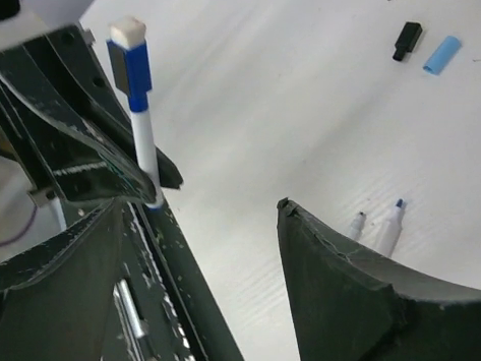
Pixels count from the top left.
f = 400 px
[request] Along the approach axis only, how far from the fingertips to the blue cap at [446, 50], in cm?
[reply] 18.7
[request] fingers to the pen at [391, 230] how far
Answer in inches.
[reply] 8.3
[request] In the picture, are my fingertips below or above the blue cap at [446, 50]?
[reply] below
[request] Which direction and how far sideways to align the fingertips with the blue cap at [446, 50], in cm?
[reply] 19.8 right
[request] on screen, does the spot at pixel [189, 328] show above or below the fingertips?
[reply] below
